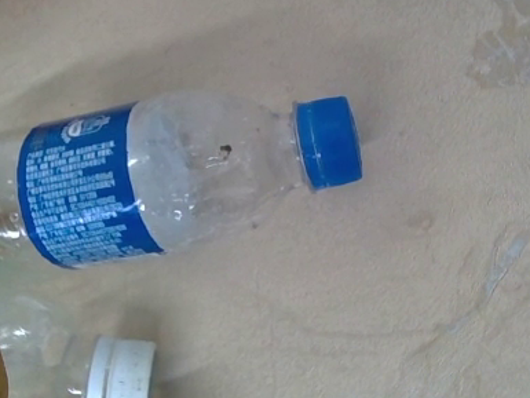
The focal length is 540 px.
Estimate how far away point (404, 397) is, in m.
0.198
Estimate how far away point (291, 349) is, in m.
0.211
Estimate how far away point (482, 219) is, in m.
0.197
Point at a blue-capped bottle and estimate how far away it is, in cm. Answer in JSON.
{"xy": [167, 172], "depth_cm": 17.2}
